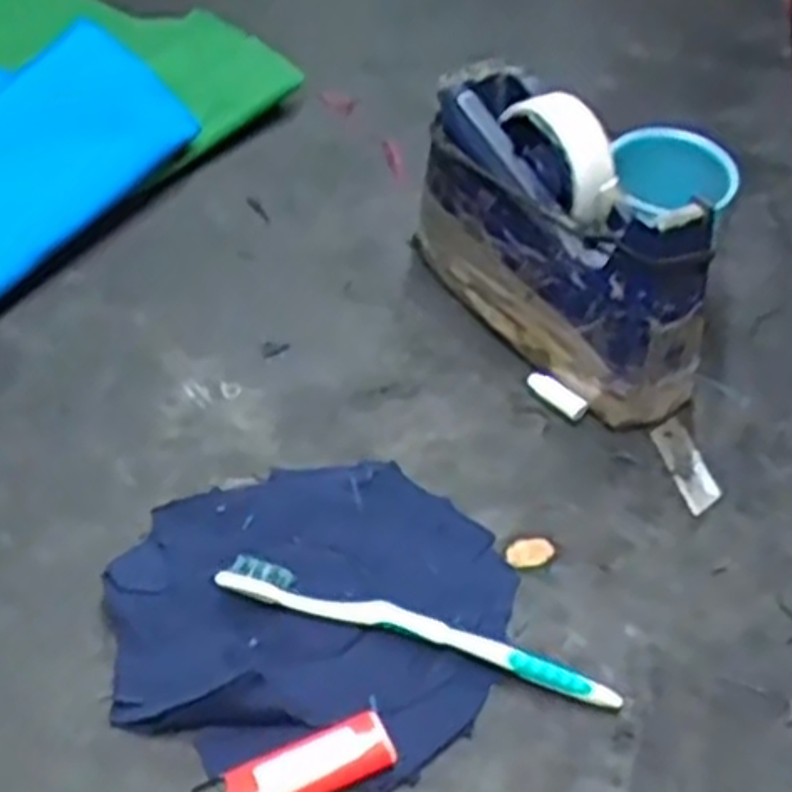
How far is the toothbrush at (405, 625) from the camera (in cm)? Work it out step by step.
Edge pixels: (218, 572), (621, 697)
Physical size across the line of sight ≈ 18.5 cm
Size in the image = √((621 − 218)² + (697 − 572)²) = 422 px
Focal length ≈ 1090 px
Distance = focal length × physical size ÷ size in the image = 1090 × 18.5 ÷ 422 = 47.8 cm
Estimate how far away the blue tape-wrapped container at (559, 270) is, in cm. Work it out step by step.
Edge pixels: (429, 145), (698, 359)
Physical size across the line of sight ≈ 19.4 cm
Size in the image = √((698 − 429)² + (359 − 145)²) = 344 px
Distance = focal length × physical size ÷ size in the image = 1090 × 19.4 ÷ 344 = 61.5 cm
